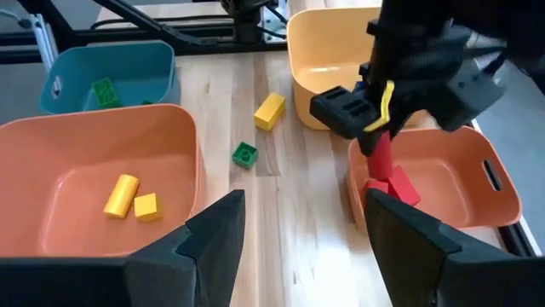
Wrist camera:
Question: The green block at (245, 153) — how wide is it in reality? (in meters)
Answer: Roughly 0.04m.

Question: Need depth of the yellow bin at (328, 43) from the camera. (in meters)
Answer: Roughly 0.51m.

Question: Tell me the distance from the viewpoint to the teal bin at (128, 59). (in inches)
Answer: Roughly 20in.

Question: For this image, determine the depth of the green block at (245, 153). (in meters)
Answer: Roughly 0.45m.

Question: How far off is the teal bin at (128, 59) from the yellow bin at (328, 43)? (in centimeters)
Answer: Roughly 37cm.

